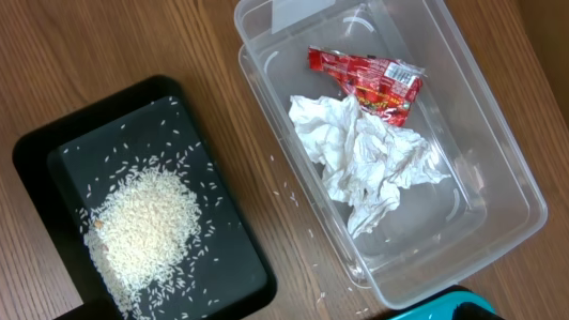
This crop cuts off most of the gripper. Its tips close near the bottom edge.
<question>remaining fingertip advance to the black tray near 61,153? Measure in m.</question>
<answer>0.298 m</answer>
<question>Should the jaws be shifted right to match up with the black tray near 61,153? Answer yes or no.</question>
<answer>no</answer>
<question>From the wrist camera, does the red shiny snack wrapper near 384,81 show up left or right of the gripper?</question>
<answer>right</answer>
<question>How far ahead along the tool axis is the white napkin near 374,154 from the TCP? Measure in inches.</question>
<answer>11.5 in</answer>
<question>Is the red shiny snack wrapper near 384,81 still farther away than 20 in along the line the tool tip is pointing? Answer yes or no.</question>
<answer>no</answer>
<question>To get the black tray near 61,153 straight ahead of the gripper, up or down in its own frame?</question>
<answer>down</answer>
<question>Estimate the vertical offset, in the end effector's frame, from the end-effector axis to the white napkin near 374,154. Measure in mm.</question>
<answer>58 mm down</answer>
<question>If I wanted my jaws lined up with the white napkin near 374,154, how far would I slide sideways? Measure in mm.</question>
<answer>97 mm to the right</answer>
